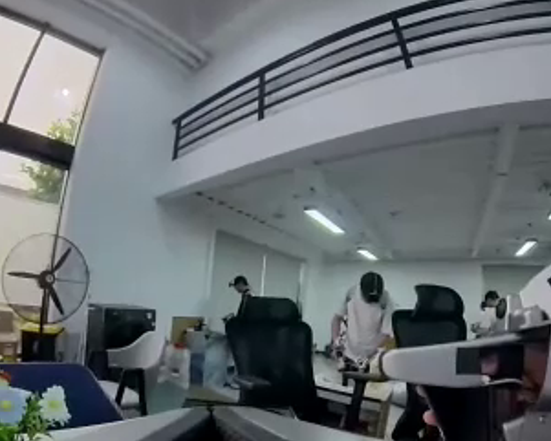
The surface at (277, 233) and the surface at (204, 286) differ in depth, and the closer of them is the surface at (204, 286).
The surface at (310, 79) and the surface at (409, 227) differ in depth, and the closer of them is the surface at (310, 79).
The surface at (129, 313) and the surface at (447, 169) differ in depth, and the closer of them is the surface at (129, 313).
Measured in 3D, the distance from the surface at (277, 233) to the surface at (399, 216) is 2.56 meters.
